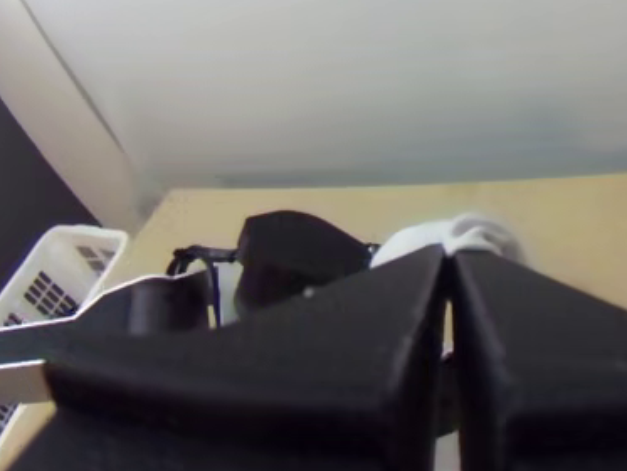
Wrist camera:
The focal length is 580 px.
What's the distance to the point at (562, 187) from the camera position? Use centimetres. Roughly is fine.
60
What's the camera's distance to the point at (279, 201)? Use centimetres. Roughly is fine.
87
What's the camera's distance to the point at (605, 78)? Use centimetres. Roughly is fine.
62
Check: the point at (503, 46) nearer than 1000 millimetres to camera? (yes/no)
yes
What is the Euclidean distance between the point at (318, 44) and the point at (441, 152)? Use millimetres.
245
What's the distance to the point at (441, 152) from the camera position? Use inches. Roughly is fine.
34
